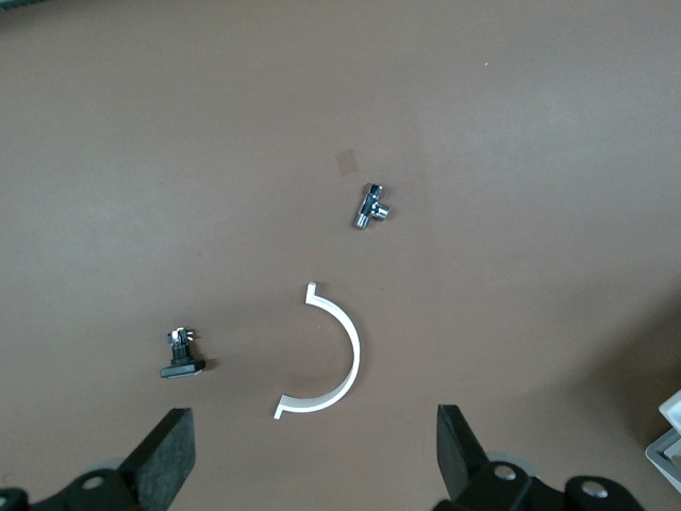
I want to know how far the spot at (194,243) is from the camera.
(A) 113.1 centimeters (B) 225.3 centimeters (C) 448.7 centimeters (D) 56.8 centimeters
(D) 56.8 centimeters
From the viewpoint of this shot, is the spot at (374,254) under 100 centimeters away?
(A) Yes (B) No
(A) Yes
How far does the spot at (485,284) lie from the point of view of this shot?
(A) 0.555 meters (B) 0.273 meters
(A) 0.555 meters
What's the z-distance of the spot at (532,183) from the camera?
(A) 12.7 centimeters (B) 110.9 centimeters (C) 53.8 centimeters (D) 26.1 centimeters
(C) 53.8 centimeters
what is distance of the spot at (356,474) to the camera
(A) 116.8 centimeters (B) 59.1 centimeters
(B) 59.1 centimeters
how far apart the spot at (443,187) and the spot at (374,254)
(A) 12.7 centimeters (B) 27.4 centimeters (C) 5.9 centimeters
(A) 12.7 centimeters
